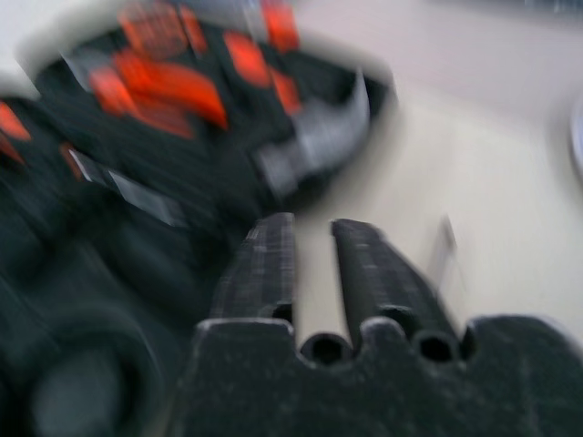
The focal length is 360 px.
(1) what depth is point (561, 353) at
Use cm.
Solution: By my estimate, point (561, 353) is 5.7 cm from the camera.
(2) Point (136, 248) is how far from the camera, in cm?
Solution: The camera sees point (136, 248) at a depth of 18.3 cm.
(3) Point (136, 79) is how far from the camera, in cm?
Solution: By my estimate, point (136, 79) is 25.6 cm from the camera.
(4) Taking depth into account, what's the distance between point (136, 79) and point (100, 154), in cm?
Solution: The real-world distance between point (136, 79) and point (100, 154) is approximately 7.2 cm.
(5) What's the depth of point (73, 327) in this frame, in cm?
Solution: The distance from the camera to point (73, 327) is 15.2 cm.
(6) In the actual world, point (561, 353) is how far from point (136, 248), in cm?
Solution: The distance from point (561, 353) to point (136, 248) is 17.5 cm.
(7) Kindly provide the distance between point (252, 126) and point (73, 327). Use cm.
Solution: In the real scene, point (252, 126) and point (73, 327) are separated by 15.0 cm, point to point.
